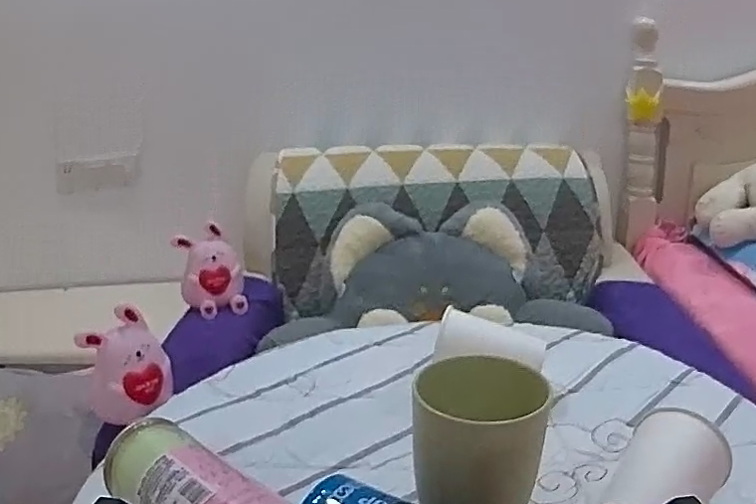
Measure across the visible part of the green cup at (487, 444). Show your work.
Physical size ≈ 7.1 cm
Opposite edges: (413, 429), (541, 455)
Size in the image = √((541 - 413)² + (455 - 429)²) = 131 px
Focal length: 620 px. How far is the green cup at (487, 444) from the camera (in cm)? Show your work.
Distance = focal length × physical size / size in the image = 620 × 7.1 / 131 = 33.6 cm
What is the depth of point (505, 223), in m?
1.11
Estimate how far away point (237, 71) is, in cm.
125.0
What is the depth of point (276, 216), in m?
1.20
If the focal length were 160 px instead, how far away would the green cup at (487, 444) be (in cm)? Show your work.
Distance = focal length × physical size / size in the image = 160 × 7.1 / 131 = 8.7 cm
